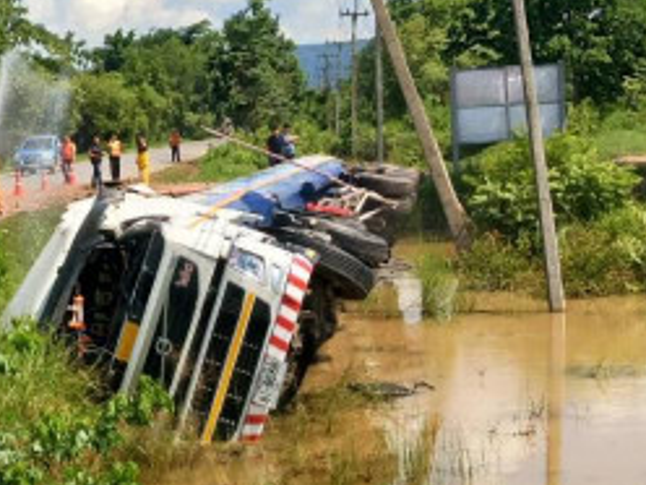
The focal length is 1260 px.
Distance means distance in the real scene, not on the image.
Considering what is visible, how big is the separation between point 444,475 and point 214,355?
6.17ft

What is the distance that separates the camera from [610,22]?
4963cm

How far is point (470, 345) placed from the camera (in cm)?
1477

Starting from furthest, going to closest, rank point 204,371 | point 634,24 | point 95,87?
1. point 95,87
2. point 634,24
3. point 204,371

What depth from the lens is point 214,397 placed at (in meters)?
9.52

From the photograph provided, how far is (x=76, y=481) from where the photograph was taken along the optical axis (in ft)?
21.1

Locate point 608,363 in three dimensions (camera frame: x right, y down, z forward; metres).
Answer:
(2.87, 1.23, 13.45)

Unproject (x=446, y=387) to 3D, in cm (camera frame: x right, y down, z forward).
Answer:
(118, 142, 1272)

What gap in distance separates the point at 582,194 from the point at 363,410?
9.37 m

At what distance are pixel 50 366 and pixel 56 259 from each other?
1.87 metres

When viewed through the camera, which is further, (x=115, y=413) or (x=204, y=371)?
(x=204, y=371)

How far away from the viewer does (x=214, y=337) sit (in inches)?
374

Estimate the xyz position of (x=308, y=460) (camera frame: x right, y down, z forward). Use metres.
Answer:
(-0.13, 1.65, 9.71)

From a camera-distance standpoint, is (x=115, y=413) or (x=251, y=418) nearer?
(x=115, y=413)

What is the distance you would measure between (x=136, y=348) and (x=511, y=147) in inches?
524

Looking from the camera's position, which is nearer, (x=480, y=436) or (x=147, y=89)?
(x=480, y=436)

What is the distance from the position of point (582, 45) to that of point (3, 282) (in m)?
44.1

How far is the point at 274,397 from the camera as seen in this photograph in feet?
31.6

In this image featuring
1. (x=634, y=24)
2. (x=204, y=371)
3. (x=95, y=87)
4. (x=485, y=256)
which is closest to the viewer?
(x=204, y=371)

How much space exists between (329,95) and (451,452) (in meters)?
56.7

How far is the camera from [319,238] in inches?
508

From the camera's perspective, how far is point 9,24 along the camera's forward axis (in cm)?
5625

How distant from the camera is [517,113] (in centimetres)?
2682
